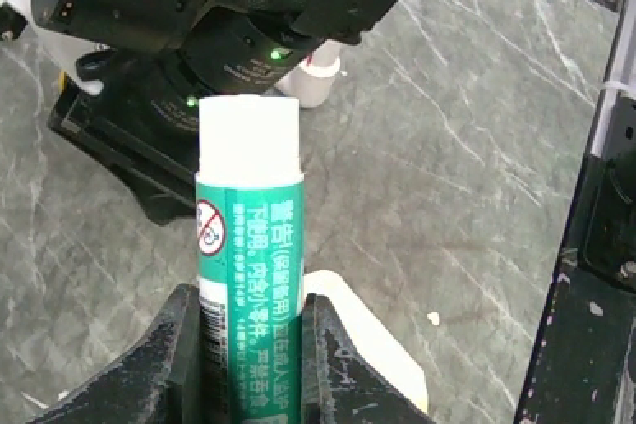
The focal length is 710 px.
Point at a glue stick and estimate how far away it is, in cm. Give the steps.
Pixel: (248, 125)
Edges: (201, 296), (301, 296)
Span in the image = 301 - 201 = 100 px
Physical span: about 1.8 cm
Distance from the camera = focal length * physical span / span in the image = 710 * 1.8 / 100 = 12.8 cm
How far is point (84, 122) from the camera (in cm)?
35.6
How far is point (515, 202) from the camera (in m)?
0.56
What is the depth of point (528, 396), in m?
0.47
